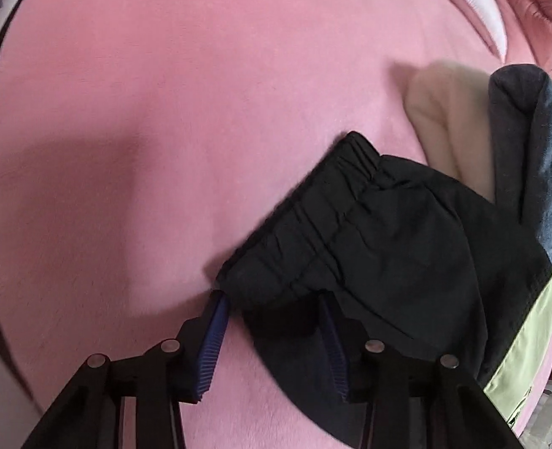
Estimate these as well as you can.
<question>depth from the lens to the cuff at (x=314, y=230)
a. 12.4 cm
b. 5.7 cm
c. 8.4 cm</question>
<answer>a.</answer>
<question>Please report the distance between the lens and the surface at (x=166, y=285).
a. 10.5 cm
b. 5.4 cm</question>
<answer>a.</answer>
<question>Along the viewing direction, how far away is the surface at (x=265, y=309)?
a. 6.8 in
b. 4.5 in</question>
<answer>b.</answer>
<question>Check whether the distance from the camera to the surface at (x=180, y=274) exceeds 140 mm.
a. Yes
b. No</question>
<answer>b.</answer>
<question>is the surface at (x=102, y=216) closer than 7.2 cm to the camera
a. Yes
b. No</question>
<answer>b.</answer>
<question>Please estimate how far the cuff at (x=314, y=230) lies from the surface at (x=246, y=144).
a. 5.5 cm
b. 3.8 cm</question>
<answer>a.</answer>
